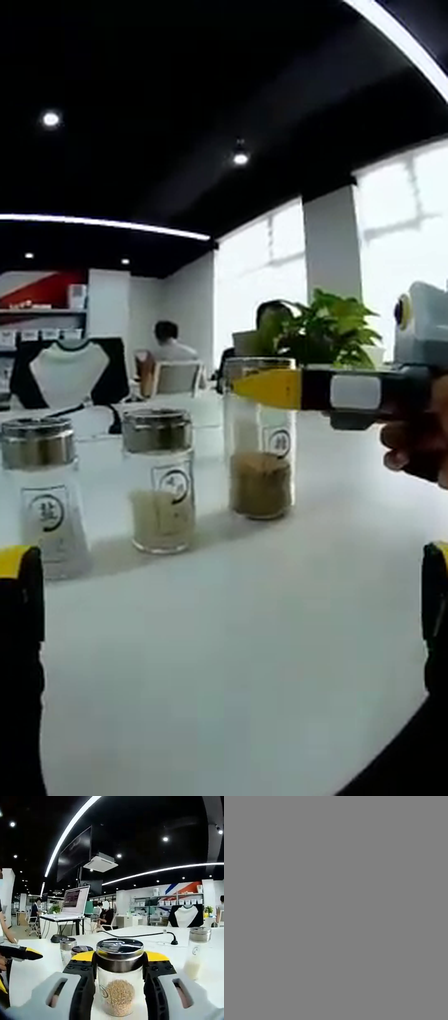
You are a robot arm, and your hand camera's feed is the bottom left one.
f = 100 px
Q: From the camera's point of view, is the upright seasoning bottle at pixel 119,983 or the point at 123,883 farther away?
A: point at 123,883
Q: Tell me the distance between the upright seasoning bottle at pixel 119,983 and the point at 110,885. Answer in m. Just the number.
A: 6.04
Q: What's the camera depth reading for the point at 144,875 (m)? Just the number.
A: 4.74
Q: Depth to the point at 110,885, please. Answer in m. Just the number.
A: 5.95
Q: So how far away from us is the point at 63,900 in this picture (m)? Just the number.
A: 0.89
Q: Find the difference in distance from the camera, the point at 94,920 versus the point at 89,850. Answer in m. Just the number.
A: 1.88
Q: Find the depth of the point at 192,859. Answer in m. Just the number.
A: 2.47
